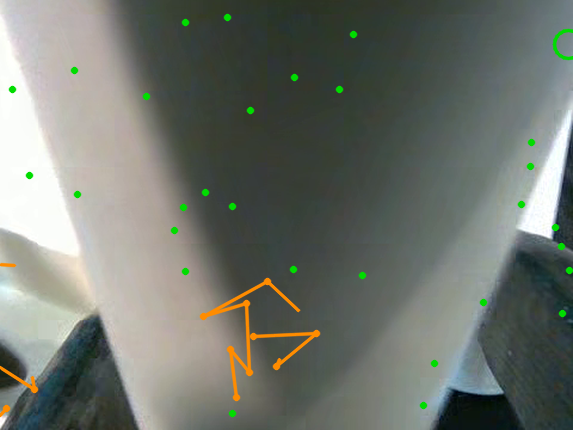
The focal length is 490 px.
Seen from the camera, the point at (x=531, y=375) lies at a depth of 0.070 m.
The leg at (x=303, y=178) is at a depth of 0.058 m.
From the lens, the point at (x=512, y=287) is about 0.073 m away.
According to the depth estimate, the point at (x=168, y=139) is 0.057 m from the camera.
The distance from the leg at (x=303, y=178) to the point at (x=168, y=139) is 0.017 m.
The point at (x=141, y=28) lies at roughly 0.054 m from the camera.
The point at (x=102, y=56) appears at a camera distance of 0.067 m.
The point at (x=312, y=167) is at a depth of 0.057 m.
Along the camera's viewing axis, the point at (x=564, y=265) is 0.070 m out.
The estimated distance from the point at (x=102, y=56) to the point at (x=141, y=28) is 0.016 m.
